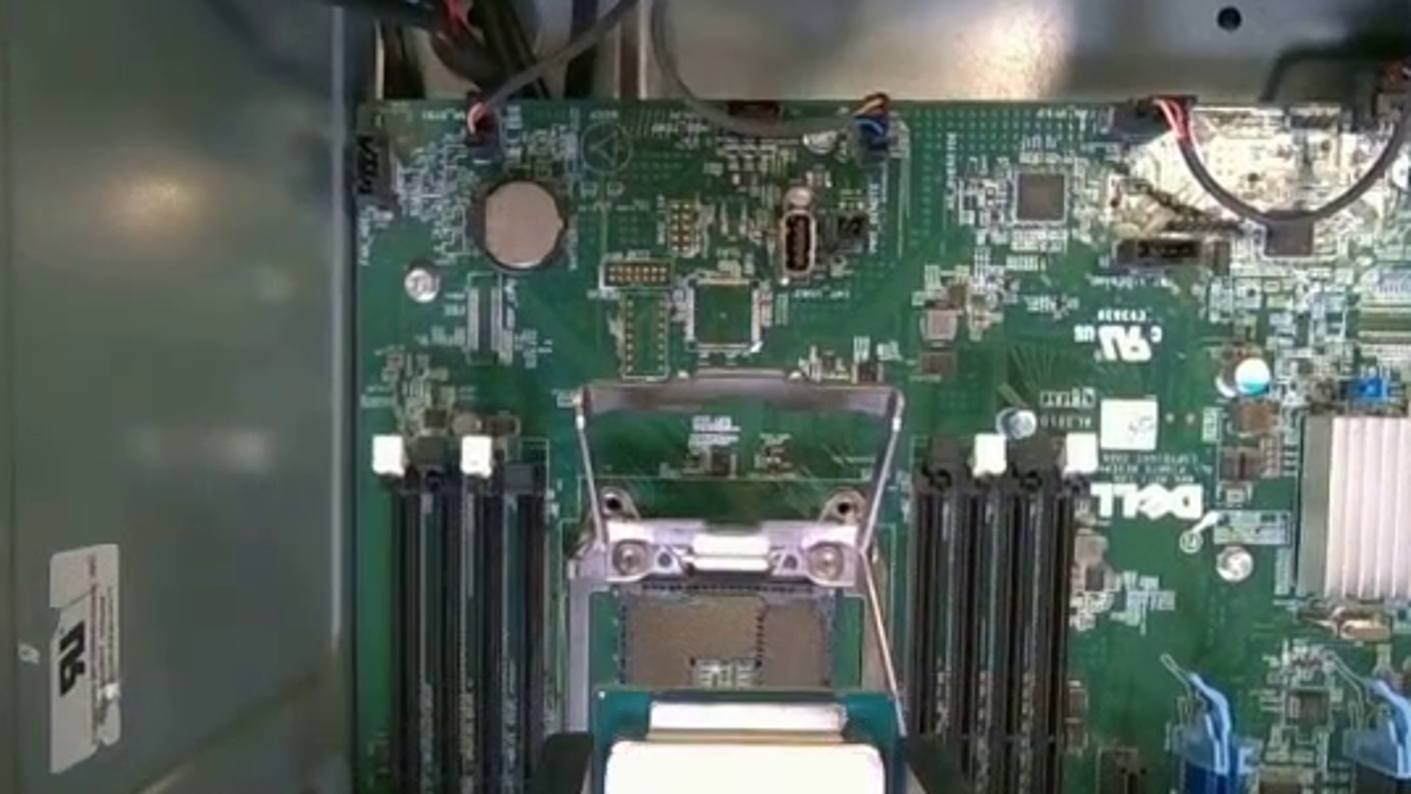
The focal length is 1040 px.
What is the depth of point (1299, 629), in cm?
24.3
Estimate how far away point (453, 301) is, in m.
0.25
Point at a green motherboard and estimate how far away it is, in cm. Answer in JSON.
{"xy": [1115, 369], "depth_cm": 24.1}
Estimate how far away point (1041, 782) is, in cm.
24.5
